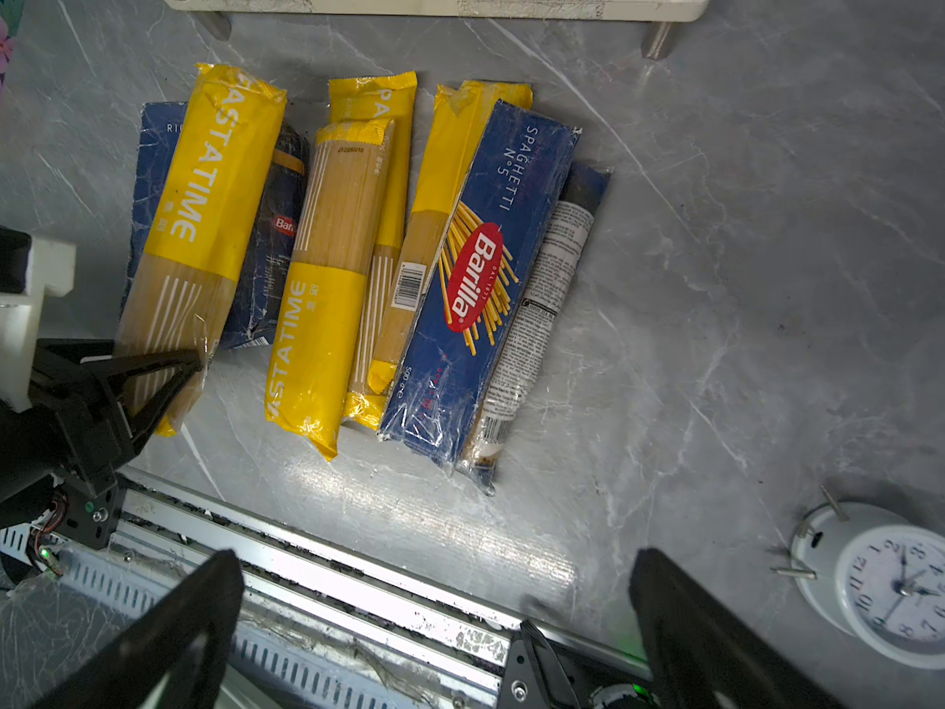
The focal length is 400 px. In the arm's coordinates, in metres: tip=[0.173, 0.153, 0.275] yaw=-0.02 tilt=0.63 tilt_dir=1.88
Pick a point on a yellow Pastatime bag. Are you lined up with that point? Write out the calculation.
Yellow Pastatime bag: pixel (209, 202)
Going straight down, the gripper lands at: (497, 444)
Offset right in the image ≈ -0.206 m
Offset up in the image ≈ 0.174 m
Image right, in the arm's axes = (cos(yaw), sin(yaw)) = (cos(-0.02), sin(-0.02)) = (1.000, -0.020)
Image up, in the arm's axes = (-sin(yaw), cos(yaw)) = (0.020, 1.000)
Move = offset right × image right + offset up × image up = -0.206 × (1.000, -0.020) + 0.174 × (0.020, 1.000) = (-0.203, 0.178) m
New position = tip + move = (0.173, 0.153) + (-0.203, 0.178) = (-0.030, 0.331) m
Length of the move = √((-0.203)² + 0.178²) = 0.270 m
Lined up (within 0.02 m)? 0.270 ≥ 0.02, so no
